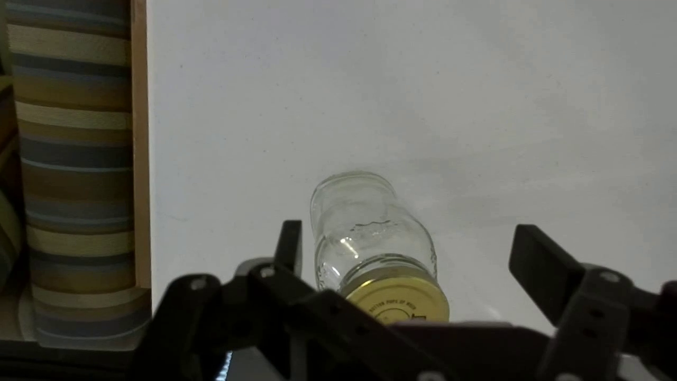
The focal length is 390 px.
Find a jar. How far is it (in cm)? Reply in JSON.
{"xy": [374, 250], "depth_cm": 23.1}
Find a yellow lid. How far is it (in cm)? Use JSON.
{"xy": [395, 292], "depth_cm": 21.1}
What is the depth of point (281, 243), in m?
0.134
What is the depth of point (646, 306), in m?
0.110
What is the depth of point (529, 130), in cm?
37.4
